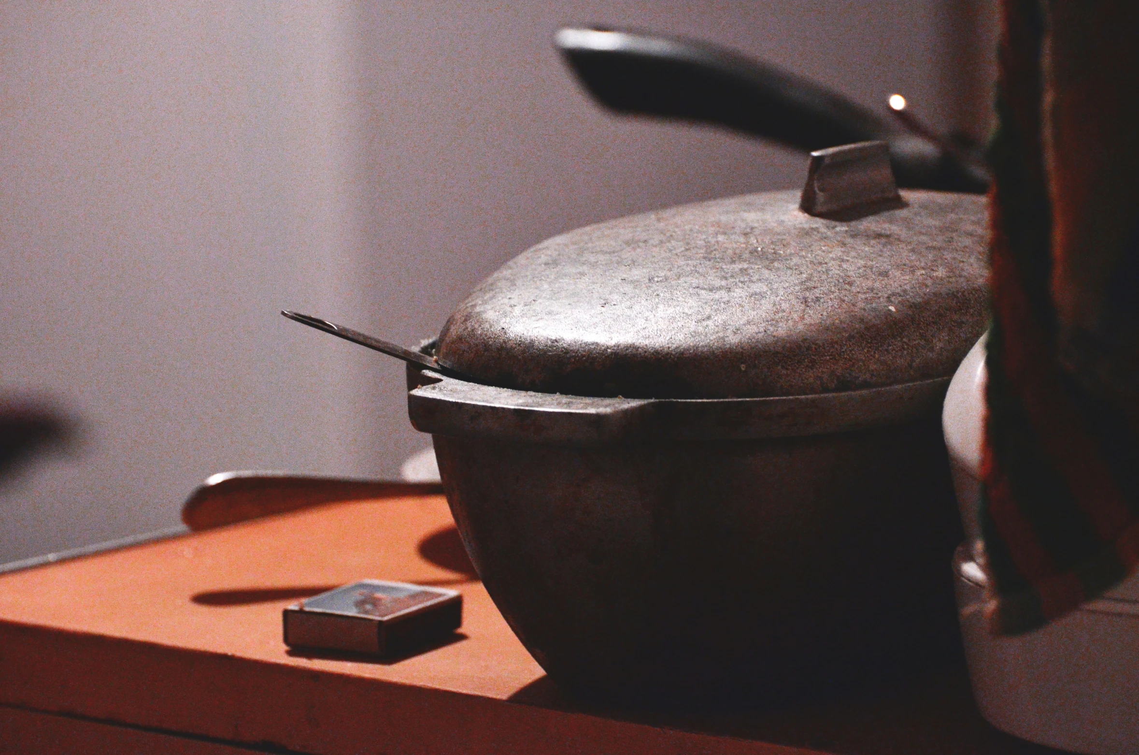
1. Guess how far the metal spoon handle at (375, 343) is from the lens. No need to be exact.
I'd say 0.67 m.
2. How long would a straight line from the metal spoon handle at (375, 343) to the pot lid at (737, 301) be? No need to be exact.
0.13 m or so.
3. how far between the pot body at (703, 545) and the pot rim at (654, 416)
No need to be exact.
The distance is about 0.05 m.
